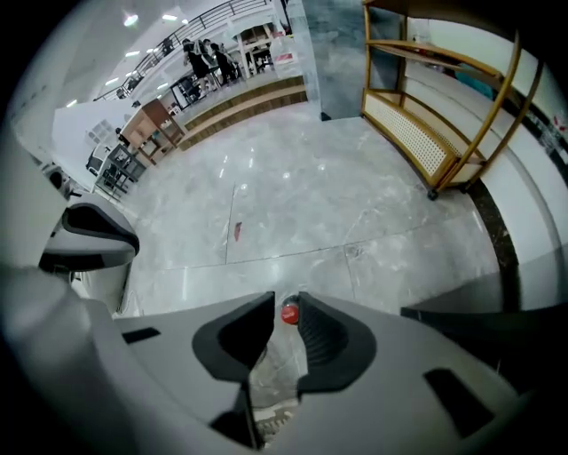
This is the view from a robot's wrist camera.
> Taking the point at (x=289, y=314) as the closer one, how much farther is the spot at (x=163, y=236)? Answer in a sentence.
From the viewpoint, the spot at (x=163, y=236) is farther than the point at (x=289, y=314) by approximately 45.3 cm.
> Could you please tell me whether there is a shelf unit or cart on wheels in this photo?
Yes, there is a shelved cart on wheels at the upper right.
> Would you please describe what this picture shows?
A wide-angle view from a gripper shows a small red object by its dark fingertips above a shiny grey floor, with a wheeled cart on the right and steps, furniture and people in the background.
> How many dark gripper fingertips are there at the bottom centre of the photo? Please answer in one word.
Two
